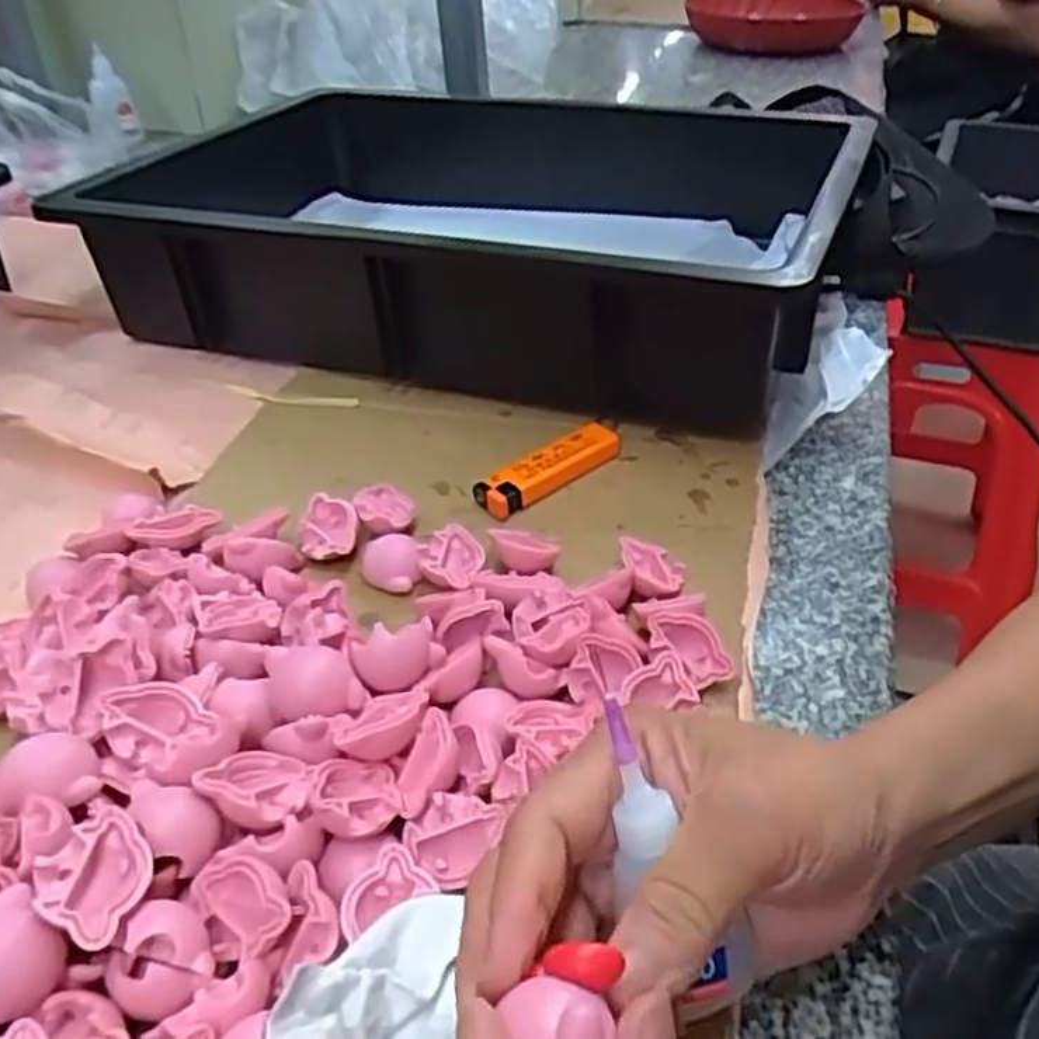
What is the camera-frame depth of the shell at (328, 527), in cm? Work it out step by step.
Opposite edges: (324, 492), (324, 562)
Actual size parallel to the image plane ~ 3.1 cm
Apparent size = 562 - 492 = 70 px
Focal length ~ 950 px
Distance = focal length * actual size / apparent size = 950 * 3.1 / 70 = 42.1 cm
